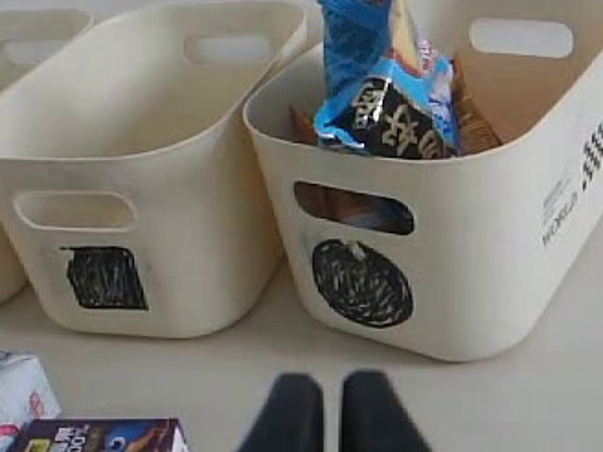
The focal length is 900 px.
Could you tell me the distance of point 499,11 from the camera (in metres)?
0.633

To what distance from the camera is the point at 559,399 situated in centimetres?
48.7

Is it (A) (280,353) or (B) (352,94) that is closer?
(B) (352,94)

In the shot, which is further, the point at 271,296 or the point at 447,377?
the point at 271,296

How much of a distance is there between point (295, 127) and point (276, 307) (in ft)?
0.399

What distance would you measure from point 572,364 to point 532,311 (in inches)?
1.49

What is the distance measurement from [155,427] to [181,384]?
0.073 m

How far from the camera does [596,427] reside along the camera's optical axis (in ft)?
1.532

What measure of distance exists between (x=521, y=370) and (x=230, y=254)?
185mm

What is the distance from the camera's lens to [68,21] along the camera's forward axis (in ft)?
2.428

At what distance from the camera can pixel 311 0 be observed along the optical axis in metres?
0.693

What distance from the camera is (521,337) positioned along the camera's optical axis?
1.725 feet

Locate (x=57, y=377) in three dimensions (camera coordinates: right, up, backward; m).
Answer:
(-0.152, -0.095, -0.582)

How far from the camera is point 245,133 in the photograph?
0.536 m

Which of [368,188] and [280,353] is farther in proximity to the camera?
[280,353]

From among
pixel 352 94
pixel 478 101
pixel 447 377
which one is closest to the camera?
pixel 352 94

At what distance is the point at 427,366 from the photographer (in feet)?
1.734

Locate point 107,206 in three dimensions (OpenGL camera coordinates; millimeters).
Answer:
(-114, 12, -540)

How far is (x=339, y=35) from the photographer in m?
0.515

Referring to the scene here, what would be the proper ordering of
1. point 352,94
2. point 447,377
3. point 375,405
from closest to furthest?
point 375,405 < point 352,94 < point 447,377

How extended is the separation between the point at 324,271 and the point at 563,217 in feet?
0.479

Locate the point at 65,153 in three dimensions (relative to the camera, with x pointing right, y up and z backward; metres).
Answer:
(-0.169, 0.052, -0.658)

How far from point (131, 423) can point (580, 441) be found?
23.2 centimetres
